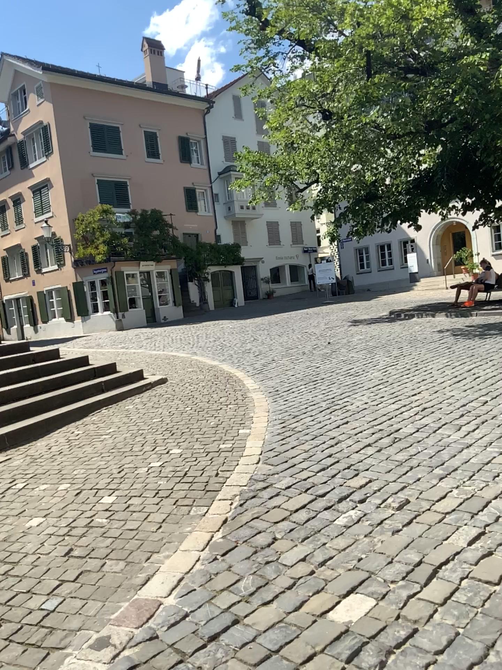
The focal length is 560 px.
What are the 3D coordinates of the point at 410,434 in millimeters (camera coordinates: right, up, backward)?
(1189, -760, -4184)

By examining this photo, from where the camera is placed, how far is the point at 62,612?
246 centimetres

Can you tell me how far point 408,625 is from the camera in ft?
6.86

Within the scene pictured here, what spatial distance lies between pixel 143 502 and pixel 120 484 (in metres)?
0.48

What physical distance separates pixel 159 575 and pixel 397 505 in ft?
4.45

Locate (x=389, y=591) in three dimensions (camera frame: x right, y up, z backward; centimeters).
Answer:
(57, -108, -232)

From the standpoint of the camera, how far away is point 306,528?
3020mm

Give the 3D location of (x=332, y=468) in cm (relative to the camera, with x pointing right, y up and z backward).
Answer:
(55, -92, -381)

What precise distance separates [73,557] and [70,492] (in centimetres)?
107

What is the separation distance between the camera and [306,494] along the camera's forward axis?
346cm

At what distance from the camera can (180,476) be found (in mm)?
4031

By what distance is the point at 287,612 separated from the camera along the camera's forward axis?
228cm

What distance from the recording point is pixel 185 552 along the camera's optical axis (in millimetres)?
2891

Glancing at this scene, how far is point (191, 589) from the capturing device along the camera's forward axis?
2.55 m

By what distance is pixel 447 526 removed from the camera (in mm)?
2811
